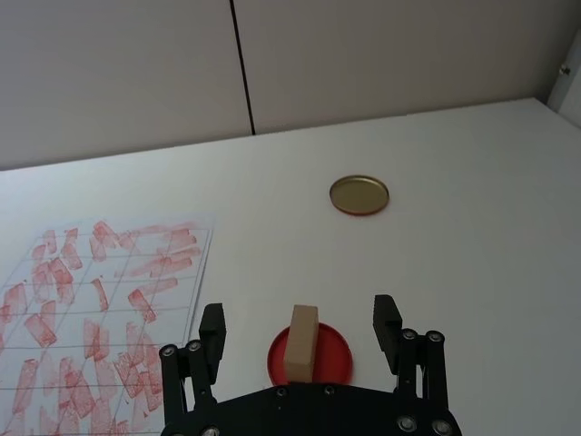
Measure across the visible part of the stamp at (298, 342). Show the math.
True size ≈ 2.0 cm
Edges: (287, 341), (316, 345)
Size in the image = √((316 − 287)² + (345 − 341)²) = 29 px
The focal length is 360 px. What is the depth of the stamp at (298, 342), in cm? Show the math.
Distance = focal length × true size ÷ size in the image = 360 × 2.0 ÷ 29 = 24.8 cm
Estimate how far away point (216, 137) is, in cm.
52.3
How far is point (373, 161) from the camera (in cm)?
45.4
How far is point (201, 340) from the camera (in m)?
0.157
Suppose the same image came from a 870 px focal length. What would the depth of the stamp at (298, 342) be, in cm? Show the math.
Distance = focal length × true size ÷ size in the image = 870 × 2.0 ÷ 29 = 60.0 cm
